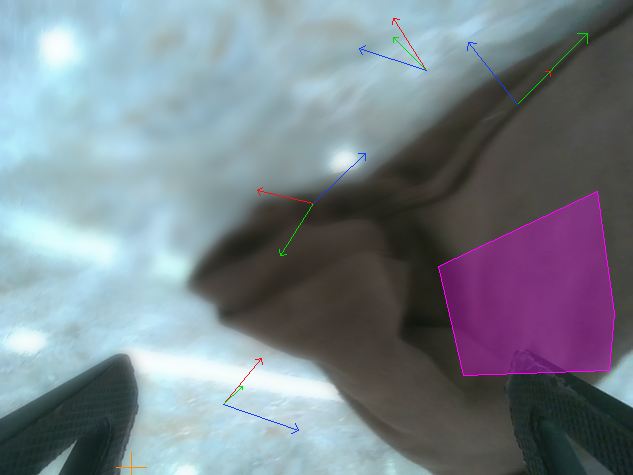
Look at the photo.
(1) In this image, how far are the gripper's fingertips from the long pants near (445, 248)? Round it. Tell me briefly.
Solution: Roughly 13 cm.
